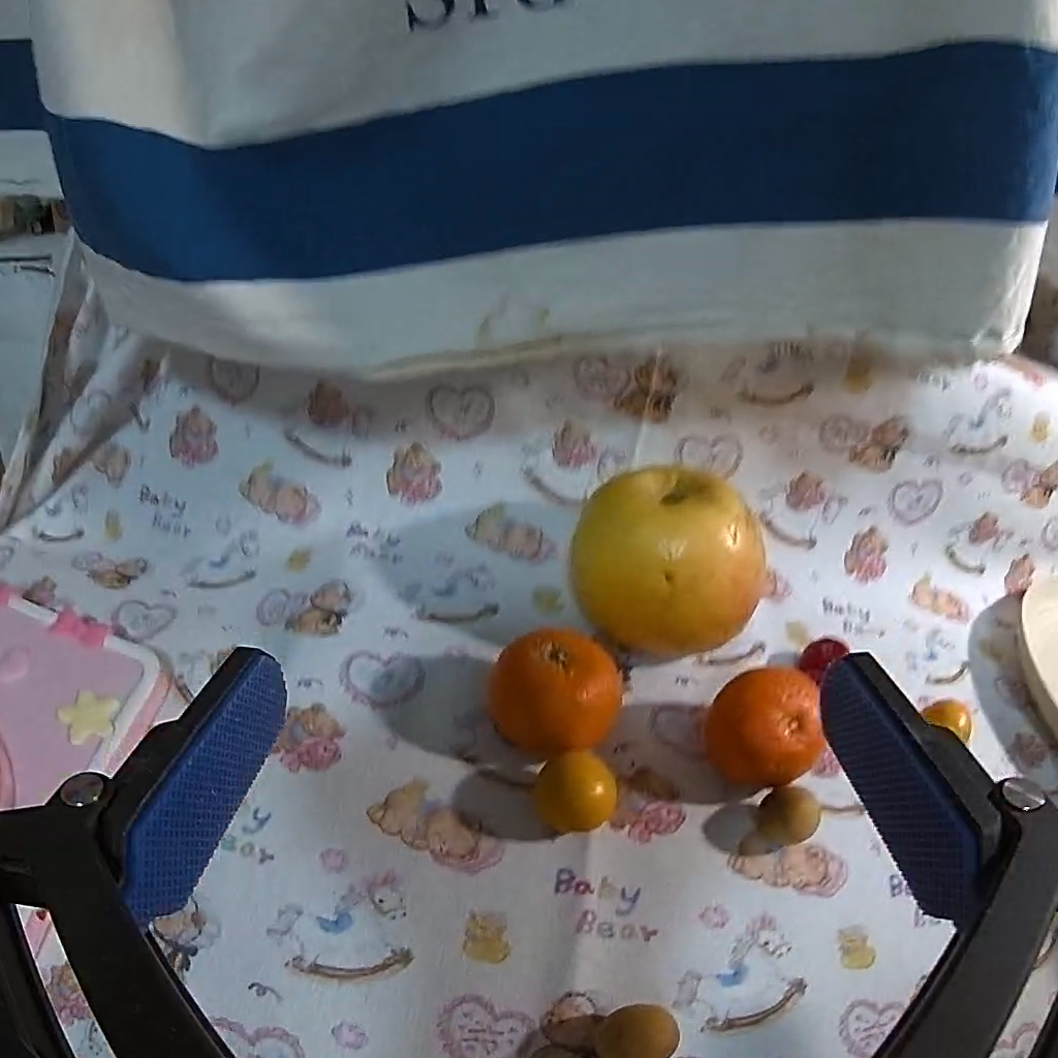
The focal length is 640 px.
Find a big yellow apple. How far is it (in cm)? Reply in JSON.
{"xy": [668, 547], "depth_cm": 24.6}
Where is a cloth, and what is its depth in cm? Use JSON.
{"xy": [387, 938], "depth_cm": 15.7}
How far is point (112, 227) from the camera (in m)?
0.192
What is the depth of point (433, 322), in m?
0.235
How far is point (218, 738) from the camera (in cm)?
8.0
